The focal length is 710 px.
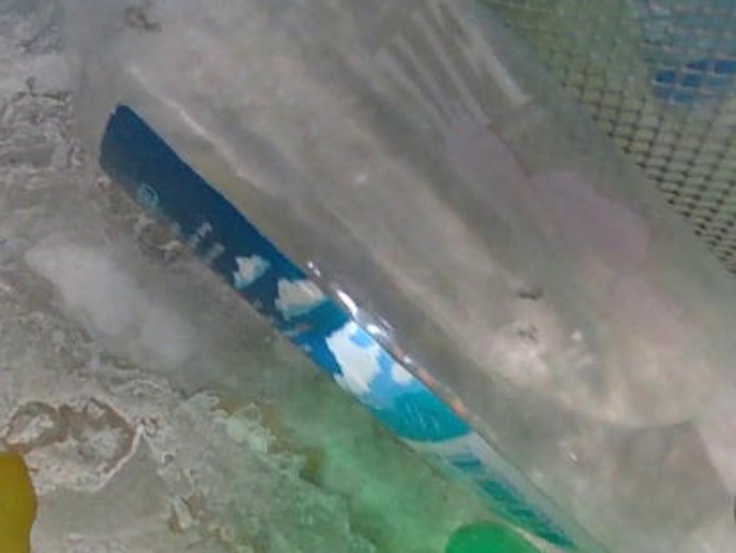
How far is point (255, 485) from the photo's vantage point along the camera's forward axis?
13.6cm

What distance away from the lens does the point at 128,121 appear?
8.6 cm

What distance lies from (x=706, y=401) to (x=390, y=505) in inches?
2.59

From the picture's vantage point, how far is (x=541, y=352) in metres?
0.10

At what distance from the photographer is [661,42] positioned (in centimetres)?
9.1

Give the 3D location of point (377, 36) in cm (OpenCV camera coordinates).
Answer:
(0.1, -3.3, 9.6)

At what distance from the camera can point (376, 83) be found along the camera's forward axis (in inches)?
3.75

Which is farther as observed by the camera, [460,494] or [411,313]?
[460,494]

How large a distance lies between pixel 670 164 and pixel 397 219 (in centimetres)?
4.7

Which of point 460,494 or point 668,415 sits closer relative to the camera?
point 668,415

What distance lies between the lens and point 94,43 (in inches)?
3.41

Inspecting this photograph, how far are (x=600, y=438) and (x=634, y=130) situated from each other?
1.84 inches

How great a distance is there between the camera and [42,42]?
0.420ft

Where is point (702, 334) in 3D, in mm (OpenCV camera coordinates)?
(51, 9, 108)

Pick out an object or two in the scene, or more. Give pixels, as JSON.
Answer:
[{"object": "clear bottle", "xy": [399, 223]}]

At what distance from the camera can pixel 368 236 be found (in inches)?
3.63

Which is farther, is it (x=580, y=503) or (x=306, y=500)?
(x=306, y=500)
